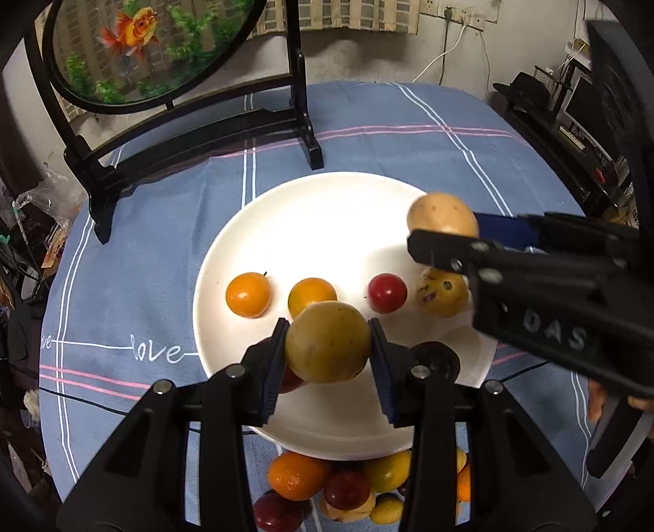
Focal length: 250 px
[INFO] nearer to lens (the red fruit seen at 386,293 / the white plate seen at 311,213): the red fruit
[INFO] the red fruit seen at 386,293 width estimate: 32 millimeters
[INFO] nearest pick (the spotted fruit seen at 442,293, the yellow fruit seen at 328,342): the yellow fruit
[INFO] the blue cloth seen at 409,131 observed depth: 329 millimeters
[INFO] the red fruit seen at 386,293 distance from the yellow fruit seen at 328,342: 104 millimeters
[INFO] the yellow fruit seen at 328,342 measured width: 35 millimeters
